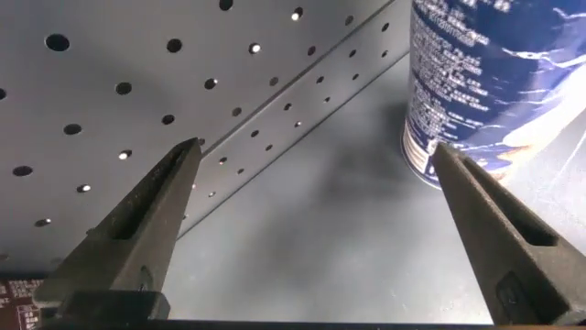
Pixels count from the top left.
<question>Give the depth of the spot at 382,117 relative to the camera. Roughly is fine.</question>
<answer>8 inches, roughly.</answer>
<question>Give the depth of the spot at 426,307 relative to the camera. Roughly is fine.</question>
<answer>7 inches, roughly.</answer>
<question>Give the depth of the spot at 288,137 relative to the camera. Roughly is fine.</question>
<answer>8 inches, roughly.</answer>
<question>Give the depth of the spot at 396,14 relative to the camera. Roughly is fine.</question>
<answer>7 inches, roughly.</answer>
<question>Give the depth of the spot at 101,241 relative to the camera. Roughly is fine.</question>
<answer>3 inches, roughly.</answer>
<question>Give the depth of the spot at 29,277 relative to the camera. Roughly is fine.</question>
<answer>6 inches, roughly.</answer>
